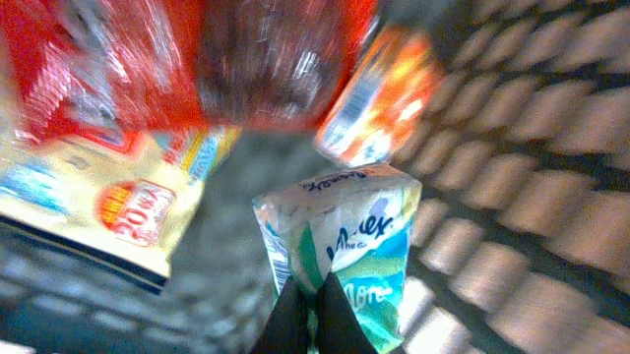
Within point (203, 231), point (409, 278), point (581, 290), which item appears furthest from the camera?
point (203, 231)

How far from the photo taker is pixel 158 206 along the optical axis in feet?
0.60

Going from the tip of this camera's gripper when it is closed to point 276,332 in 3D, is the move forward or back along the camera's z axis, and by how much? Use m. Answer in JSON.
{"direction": "back", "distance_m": 0.033}

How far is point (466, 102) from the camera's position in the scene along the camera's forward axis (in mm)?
178

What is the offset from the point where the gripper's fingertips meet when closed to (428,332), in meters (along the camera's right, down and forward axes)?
(0.051, 0.035, 0.045)

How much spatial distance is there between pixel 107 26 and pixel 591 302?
20.4 cm

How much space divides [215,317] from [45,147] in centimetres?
16.0

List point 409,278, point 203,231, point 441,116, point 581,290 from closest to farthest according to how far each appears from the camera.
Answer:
point 581,290 → point 409,278 → point 441,116 → point 203,231

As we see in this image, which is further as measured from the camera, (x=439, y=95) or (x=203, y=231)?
(x=203, y=231)

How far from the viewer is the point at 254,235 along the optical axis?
22.8cm

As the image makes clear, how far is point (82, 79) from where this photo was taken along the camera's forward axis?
0.460 ft

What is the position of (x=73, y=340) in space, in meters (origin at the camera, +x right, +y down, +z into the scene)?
(-0.165, 0.111, 0.215)

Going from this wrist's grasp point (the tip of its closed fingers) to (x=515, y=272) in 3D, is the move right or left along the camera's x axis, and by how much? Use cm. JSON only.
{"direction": "right", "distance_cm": 7.7}

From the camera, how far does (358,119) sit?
17.2 centimetres

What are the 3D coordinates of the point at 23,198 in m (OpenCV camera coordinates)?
(-0.150, 0.010, 0.161)

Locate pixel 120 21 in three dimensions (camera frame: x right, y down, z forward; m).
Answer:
(-0.082, -0.065, 0.132)

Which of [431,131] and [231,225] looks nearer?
[431,131]

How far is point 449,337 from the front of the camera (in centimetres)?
13.2

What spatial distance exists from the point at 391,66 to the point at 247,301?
195mm

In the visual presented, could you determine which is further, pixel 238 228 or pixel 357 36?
pixel 238 228

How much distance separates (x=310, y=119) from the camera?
0.586 feet

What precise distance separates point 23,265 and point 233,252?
132mm

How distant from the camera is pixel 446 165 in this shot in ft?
0.56

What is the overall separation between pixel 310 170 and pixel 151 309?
153 mm

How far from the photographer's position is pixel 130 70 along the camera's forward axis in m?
0.14

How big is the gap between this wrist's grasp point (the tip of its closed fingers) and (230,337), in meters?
0.19

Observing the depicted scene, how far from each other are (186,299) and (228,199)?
0.09 meters
